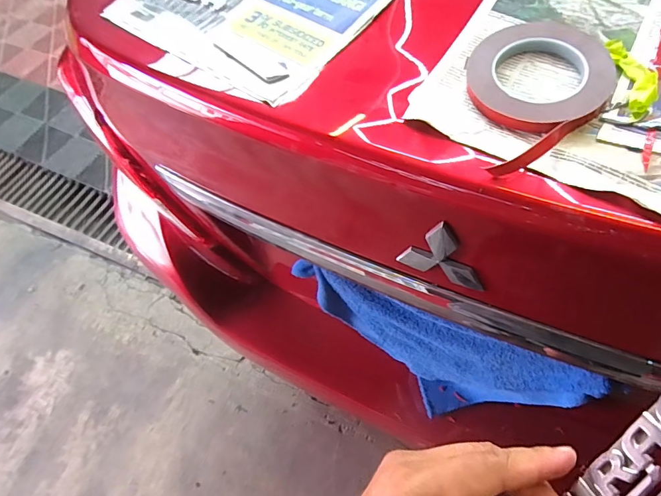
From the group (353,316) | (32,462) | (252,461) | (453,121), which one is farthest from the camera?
(32,462)

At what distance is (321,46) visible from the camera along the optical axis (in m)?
0.459

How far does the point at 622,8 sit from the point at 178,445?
5.094 feet

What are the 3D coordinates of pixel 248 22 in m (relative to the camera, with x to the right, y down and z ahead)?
(-0.085, -0.250, 0.507)

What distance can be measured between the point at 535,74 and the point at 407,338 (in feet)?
1.290

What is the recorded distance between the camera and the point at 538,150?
0.317 meters

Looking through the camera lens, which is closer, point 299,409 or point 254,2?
point 254,2

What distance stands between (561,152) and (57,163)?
8.345ft

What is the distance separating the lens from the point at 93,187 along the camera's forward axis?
89.59 inches

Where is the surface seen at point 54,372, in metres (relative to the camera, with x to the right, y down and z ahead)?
(-0.940, 0.439, 1.720)

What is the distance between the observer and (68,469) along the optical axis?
4.999ft

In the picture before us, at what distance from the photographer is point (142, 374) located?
1.628 m

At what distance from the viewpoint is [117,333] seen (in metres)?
1.752

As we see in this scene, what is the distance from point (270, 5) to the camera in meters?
0.515

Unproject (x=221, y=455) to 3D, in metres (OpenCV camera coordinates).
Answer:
(-0.315, 0.629, 1.399)

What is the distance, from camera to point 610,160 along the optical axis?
30.7 cm

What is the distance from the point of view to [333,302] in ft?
2.189

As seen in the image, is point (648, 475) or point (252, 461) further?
point (252, 461)

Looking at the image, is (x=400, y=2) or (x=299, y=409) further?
(x=299, y=409)

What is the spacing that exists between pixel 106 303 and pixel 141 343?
0.266 meters

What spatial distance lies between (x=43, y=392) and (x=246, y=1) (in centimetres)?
164.1

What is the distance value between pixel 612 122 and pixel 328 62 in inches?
10.78

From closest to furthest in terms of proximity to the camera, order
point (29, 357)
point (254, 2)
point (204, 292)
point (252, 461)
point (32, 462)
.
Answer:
point (254, 2), point (204, 292), point (252, 461), point (32, 462), point (29, 357)
